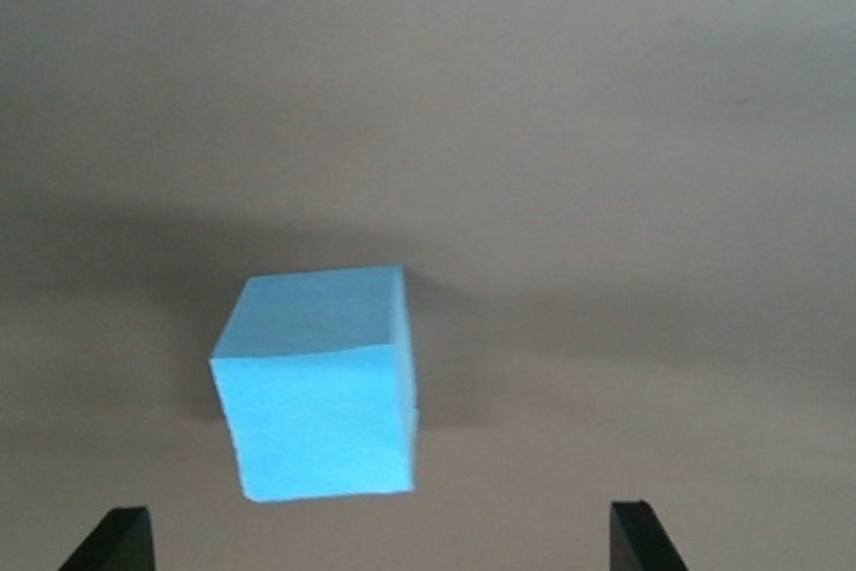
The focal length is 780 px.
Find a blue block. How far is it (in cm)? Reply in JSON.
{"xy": [315, 385], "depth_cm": 24.3}
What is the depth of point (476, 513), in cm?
35.5
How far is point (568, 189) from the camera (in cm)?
29.3
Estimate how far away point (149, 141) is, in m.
0.285
